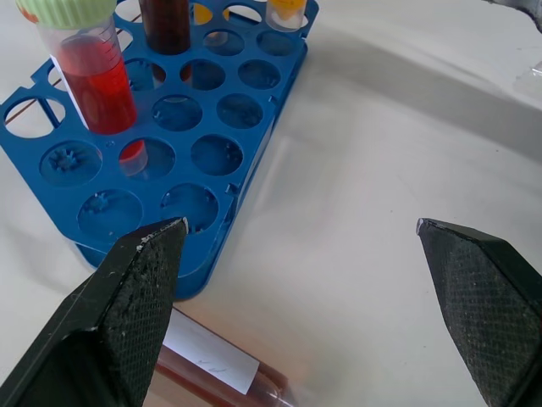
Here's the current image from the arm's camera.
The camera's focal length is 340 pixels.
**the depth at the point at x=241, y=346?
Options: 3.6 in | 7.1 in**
7.1 in

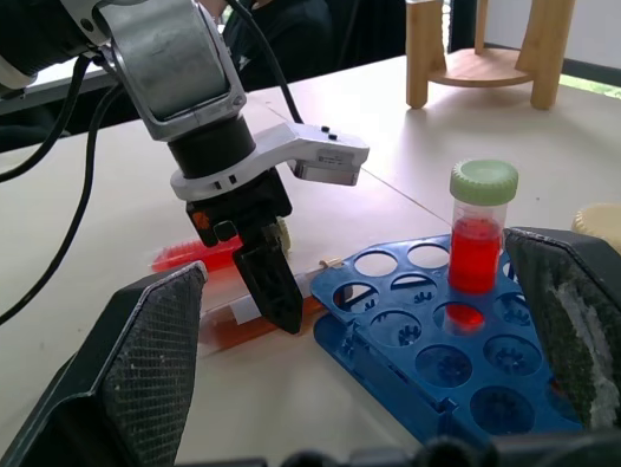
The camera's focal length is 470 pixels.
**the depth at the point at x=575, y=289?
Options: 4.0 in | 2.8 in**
2.8 in

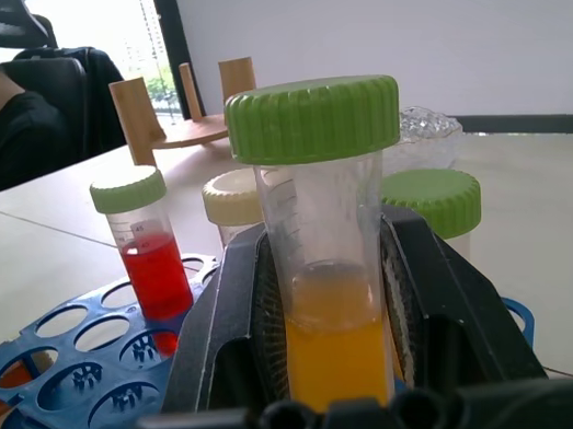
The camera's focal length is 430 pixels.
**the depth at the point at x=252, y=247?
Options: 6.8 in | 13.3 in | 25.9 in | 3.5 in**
3.5 in

